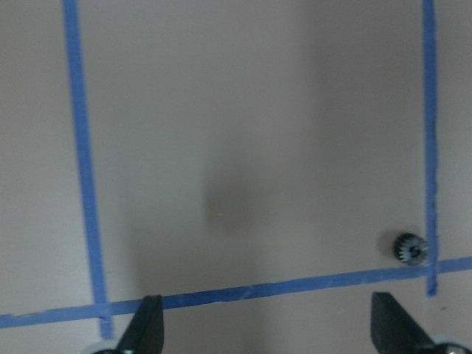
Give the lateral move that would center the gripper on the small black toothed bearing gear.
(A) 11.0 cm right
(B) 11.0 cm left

A

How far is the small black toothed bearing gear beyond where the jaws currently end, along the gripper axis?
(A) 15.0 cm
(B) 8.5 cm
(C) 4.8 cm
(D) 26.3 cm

B

